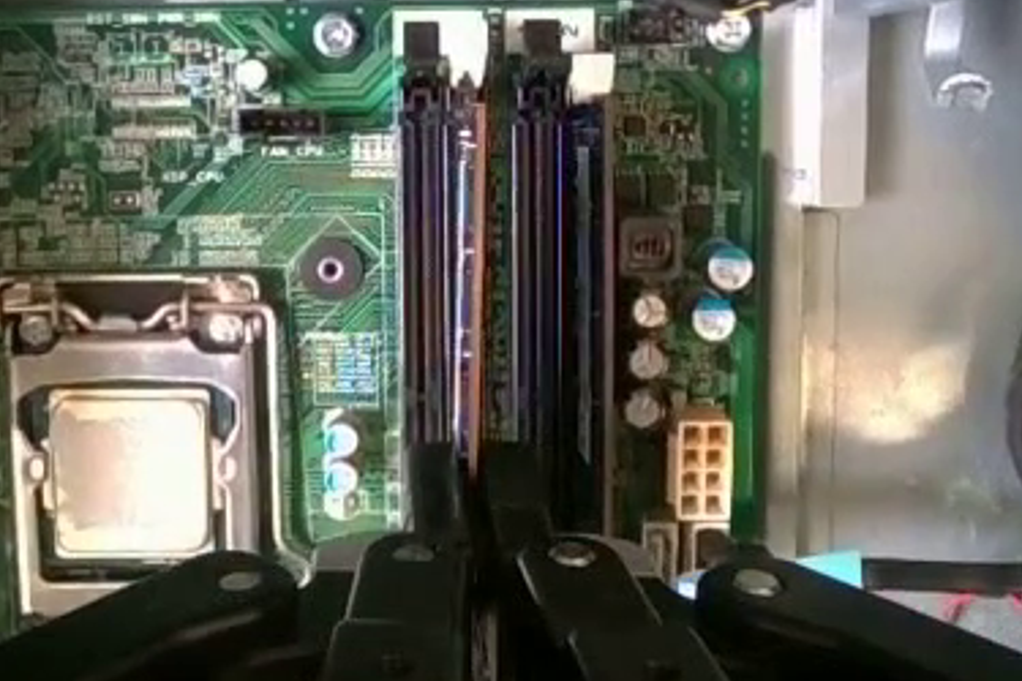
The square silver processor near (x=129, y=448) measures 30 millimeters across.
The distance separating the CPU socket near (x=143, y=374) and the square silver processor near (x=129, y=448) is roughly 14 millimeters.
